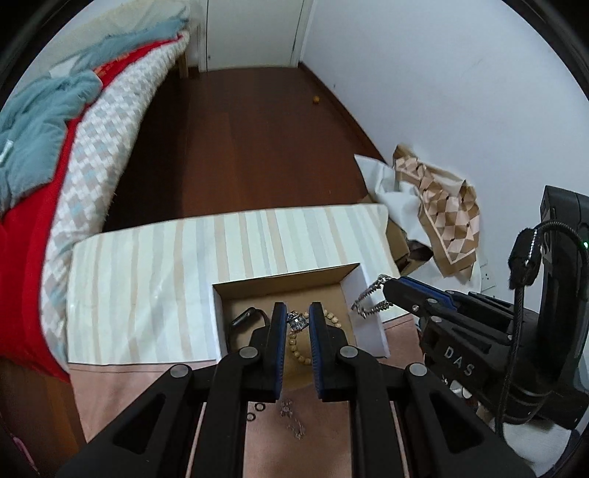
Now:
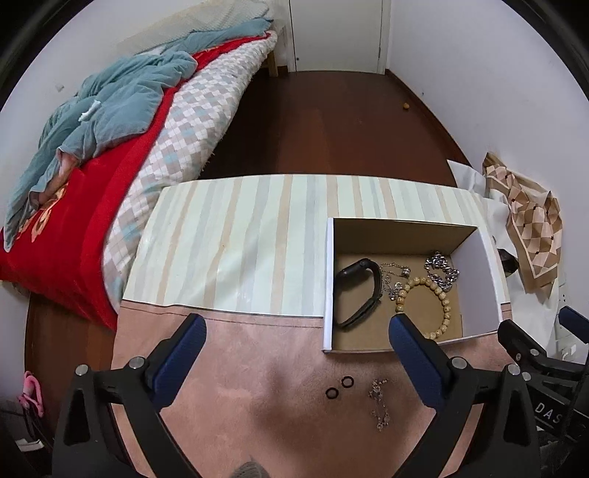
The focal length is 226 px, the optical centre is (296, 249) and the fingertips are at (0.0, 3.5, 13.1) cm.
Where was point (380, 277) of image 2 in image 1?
[268, 318]
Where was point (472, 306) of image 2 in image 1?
[362, 330]
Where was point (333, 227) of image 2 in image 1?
[212, 294]
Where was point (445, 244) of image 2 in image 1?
[330, 278]
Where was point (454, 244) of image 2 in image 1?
[340, 276]
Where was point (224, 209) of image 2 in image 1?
[129, 264]
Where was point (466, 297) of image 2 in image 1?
[356, 321]
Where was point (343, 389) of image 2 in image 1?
[258, 412]
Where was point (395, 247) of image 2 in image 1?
[279, 289]
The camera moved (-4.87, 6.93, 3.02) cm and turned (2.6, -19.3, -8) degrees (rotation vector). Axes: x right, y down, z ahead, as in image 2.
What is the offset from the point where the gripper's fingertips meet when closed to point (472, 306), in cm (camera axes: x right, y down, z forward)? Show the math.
Match in image 1: (362, 330)
Lens distortion: too large to triangulate
Estimated depth ~ 19.6 cm
Right of the camera ~ 20.4 cm
Down from the camera ~ 6.5 cm
Offset = (right, down, depth) - fingertips = (20.4, 6.5, 19.6) - (0.0, 3.5, 13.1) = (20.4, 3.0, 6.5) cm
Would the fingertips close on that exact spot? no
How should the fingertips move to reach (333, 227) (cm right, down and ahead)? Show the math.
Match in image 1: (212, 294)
Lens distortion: small
With the camera's turn undone = (212, 294) rotated by (-2.6, 19.3, 8) degrees = (285, 295)
Parallax in y = 295 - 227 = 68 px
Pixels from centre = 295 - 249 = 46 px
Depth = (focal length * move down - pixels from centre * move ahead) / parallax = (226 * 6.93 - 46 * 3.02) / 68 = (1566.18 - 138.92) / 68 = 1427.26 / 68 = 21.0 cm
Right of the camera = (x - centre x) * depth / focal length = (333 - 296) * 21.0 / 226 = 3.4 cm
Down from the camera = (y - centre y) * depth / focal length = (227 - 249) * 21.0 / 226 = -2.0 cm
Offset = (right, down, depth) - fingertips = (3.4, -2.0, 21.0) - (0.0, 3.5, 13.1) = (3.4, -5.5, 7.9) cm
Would the fingertips close on that exact spot? no
